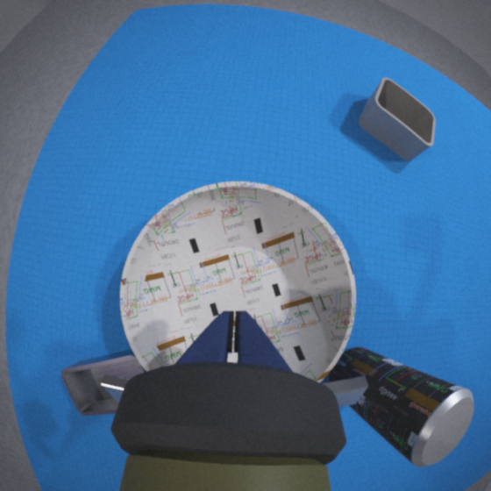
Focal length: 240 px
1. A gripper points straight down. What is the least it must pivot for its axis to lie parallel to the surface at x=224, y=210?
~46°
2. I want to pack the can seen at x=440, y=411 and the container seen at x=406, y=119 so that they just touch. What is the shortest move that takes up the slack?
~0.229 metres
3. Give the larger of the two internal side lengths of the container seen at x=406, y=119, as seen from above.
~0.081 metres
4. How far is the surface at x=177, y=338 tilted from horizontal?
~35°
